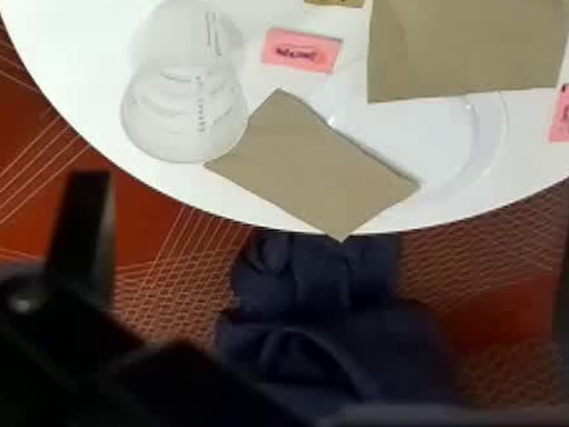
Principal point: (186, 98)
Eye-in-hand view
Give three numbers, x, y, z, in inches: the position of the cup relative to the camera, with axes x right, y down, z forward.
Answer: (-0.2, -0.2, 27.8)
